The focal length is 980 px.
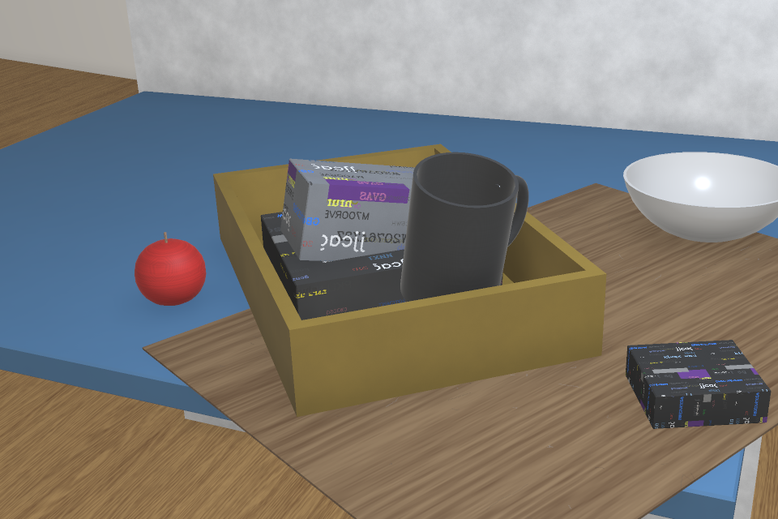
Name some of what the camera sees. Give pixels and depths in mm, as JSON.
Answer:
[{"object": "bowl", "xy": [705, 189], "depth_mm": 1108}, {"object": "mug", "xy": [459, 232], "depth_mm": 747}]

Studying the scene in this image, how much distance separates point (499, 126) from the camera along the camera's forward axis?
144.7cm

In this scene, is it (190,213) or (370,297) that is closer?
(370,297)

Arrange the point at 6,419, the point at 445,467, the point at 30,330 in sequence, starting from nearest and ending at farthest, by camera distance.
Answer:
the point at 445,467
the point at 30,330
the point at 6,419

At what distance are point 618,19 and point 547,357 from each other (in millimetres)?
712

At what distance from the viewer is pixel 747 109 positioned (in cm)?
133.2

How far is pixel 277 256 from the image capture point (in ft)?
2.948

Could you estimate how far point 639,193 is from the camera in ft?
3.306

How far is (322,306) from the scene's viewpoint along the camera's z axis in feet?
2.777

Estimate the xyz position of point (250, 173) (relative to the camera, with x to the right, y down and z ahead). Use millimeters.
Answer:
(-148, -92, 1052)

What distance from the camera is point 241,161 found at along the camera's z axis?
1.336 meters

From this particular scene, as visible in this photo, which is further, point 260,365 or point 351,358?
point 260,365

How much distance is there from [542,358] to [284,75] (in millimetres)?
929

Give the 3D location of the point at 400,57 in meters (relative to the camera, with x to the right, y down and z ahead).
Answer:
(0.018, -0.308, 1.504)

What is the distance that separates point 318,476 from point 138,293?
1.202 feet

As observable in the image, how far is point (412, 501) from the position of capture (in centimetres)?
65.2

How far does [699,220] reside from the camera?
975 mm

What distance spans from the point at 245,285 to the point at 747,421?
1.504ft
